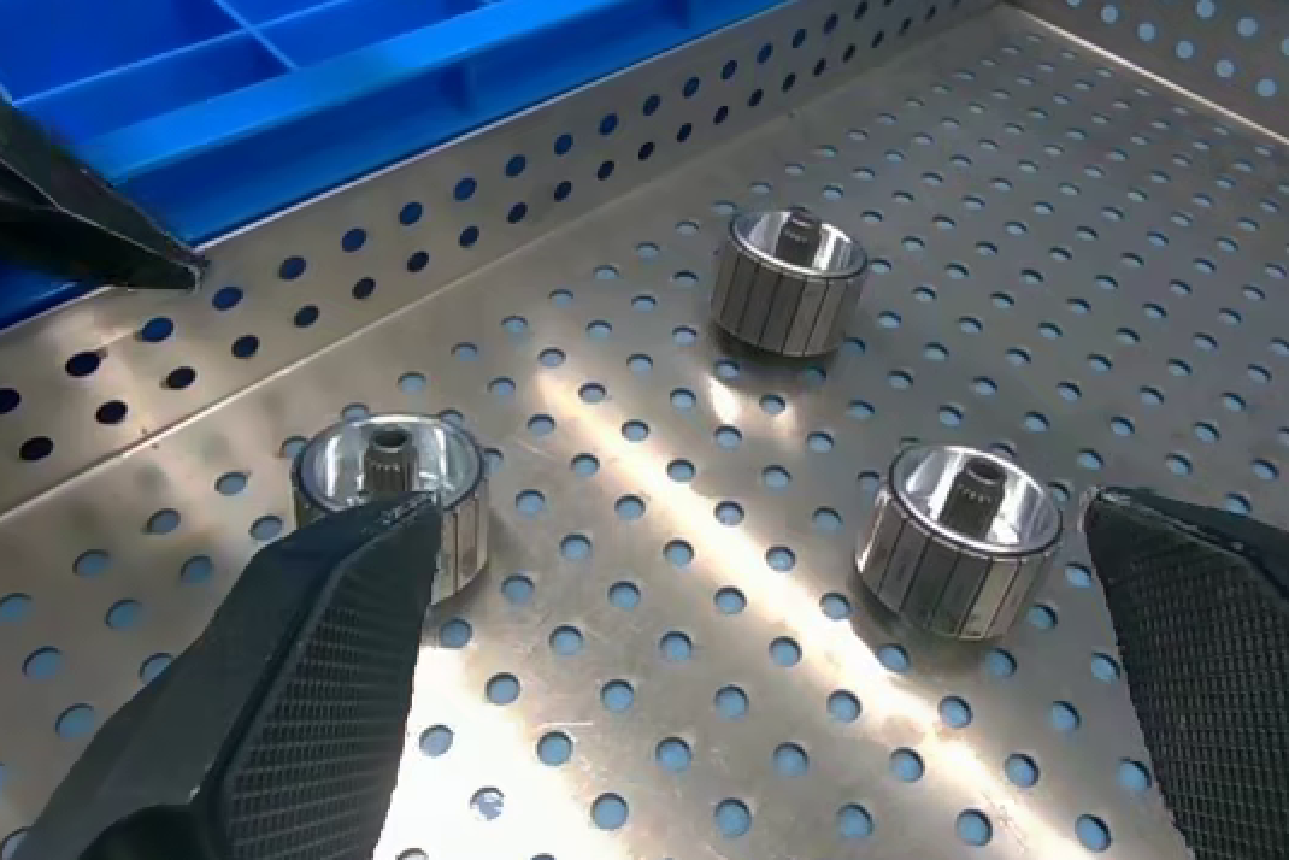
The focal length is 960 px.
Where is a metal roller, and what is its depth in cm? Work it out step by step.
Location: (960, 540)
Endpoints: (875, 498), (1038, 580)
Size in the image = sqrt((1038 - 875)**2 + (580 - 498)**2) = 182 px
Real size ~ 3.6 cm
Depth = focal length * real size / size in the image = 960 * 3.6 / 182 = 19.0 cm
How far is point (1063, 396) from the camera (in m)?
0.261
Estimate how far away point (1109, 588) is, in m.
0.097
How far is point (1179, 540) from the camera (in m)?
0.084
